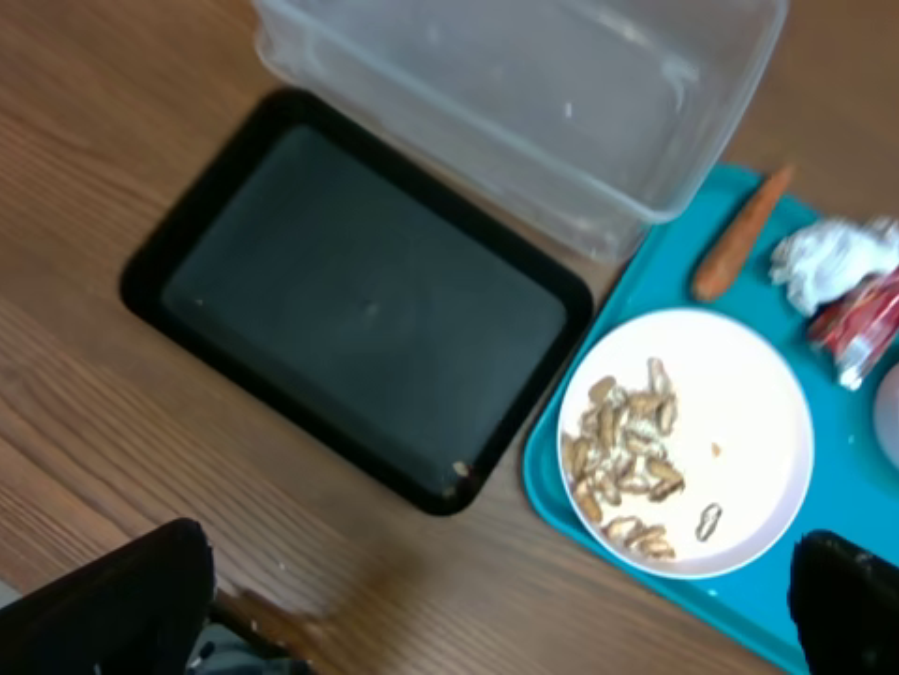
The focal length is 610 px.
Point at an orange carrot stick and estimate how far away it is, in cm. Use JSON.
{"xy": [723, 261], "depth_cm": 44.0}
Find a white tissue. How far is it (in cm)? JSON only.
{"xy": [836, 252], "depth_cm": 43.6}
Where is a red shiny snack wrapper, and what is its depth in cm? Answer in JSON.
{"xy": [858, 325], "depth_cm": 44.6}
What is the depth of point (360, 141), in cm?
43.6
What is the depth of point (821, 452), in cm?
45.7
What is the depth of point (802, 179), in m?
0.487
